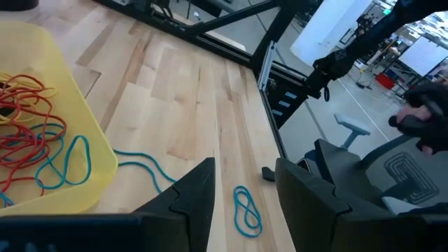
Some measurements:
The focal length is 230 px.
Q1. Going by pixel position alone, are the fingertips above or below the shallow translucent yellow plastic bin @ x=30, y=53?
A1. below

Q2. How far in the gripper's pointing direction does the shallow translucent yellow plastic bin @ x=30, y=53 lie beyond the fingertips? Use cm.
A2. 24.0

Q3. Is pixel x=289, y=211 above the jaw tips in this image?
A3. no

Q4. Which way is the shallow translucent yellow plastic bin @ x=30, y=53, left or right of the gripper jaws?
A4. left

